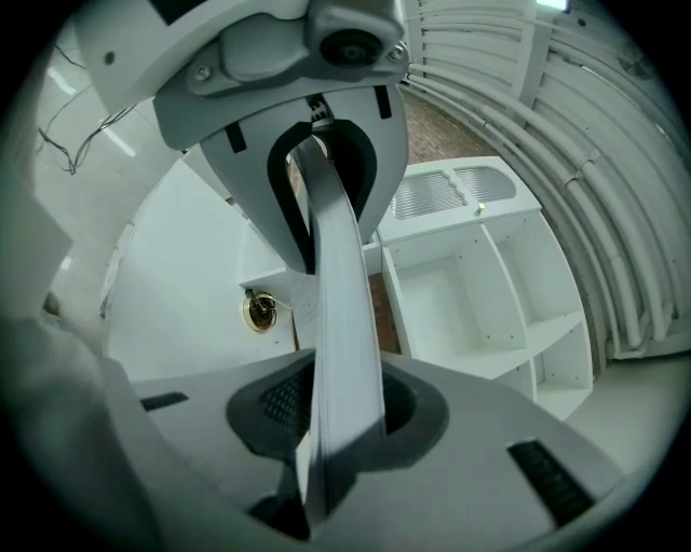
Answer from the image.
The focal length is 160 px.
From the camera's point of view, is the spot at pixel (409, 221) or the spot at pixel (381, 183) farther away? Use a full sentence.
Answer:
In this photo, of the spot at pixel (381, 183) and the spot at pixel (409, 221), the more distant one is the spot at pixel (409, 221).
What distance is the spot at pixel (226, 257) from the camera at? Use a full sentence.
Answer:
The spot at pixel (226, 257) has a depth from the camera of 489 millimetres.
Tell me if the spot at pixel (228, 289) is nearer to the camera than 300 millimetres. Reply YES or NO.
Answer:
NO
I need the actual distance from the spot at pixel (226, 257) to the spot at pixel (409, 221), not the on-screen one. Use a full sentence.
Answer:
The estimated distance from the spot at pixel (409, 221) to the spot at pixel (226, 257) is 597 millimetres.
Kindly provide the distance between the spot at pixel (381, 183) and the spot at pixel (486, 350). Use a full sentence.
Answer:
In the real scene, the spot at pixel (381, 183) and the spot at pixel (486, 350) are separated by 628 millimetres, point to point.
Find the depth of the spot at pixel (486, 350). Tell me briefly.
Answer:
The depth of the spot at pixel (486, 350) is 400 millimetres.
